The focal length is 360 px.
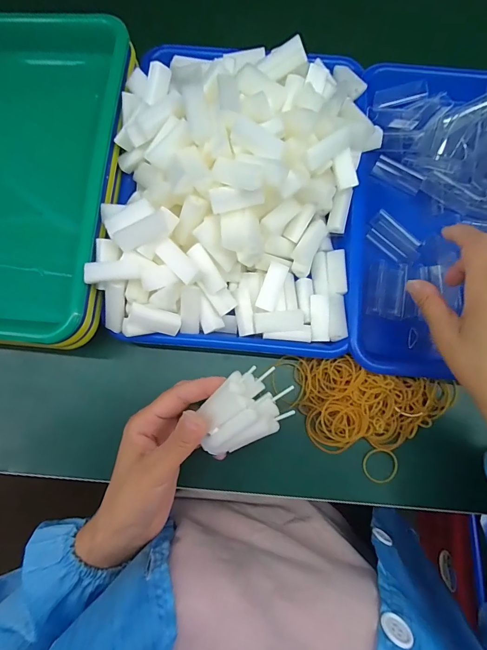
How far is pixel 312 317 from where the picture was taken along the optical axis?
344 millimetres

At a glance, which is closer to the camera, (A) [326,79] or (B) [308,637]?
(B) [308,637]

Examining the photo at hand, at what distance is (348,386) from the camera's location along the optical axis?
331mm

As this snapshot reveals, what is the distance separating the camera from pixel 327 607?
237mm

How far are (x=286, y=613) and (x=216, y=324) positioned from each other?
22.3cm

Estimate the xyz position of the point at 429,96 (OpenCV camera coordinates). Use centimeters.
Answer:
(20.2, -25.0, 38.9)

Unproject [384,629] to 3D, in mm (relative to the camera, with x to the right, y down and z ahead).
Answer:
(89, 192, 225)

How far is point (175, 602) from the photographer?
0.738 ft

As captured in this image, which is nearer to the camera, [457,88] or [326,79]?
[326,79]

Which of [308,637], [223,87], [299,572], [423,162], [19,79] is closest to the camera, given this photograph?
[308,637]

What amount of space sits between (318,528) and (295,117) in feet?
1.213

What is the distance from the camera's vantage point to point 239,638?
21.1cm

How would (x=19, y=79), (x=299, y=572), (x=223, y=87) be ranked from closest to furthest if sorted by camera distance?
1. (x=299, y=572)
2. (x=223, y=87)
3. (x=19, y=79)

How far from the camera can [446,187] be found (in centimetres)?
36.9

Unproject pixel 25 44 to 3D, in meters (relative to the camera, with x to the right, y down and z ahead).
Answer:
(-0.247, -0.318, 0.404)

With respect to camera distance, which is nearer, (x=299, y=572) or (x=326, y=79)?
(x=299, y=572)

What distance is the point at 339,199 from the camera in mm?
346

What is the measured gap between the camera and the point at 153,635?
0.680 ft

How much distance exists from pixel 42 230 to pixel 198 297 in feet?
0.980

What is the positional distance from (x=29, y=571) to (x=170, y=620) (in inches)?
5.11

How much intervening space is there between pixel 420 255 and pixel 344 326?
0.112 meters

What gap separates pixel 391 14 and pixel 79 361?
1.387 metres

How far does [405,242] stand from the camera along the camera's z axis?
36.9 cm
